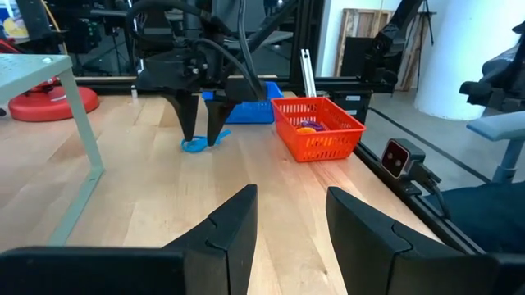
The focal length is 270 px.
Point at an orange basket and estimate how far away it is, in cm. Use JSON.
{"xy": [326, 144], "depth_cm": 39.5}
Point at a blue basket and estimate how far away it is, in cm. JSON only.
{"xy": [250, 113], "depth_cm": 51.4}
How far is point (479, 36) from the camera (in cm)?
254.1
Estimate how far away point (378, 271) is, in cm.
6.5
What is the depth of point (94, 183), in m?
0.341
